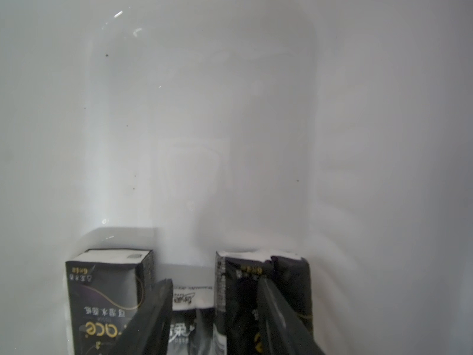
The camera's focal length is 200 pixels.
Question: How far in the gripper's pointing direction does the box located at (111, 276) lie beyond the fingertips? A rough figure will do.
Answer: Roughly 1 cm.

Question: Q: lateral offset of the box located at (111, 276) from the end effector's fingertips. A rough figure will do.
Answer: 6 cm to the left.

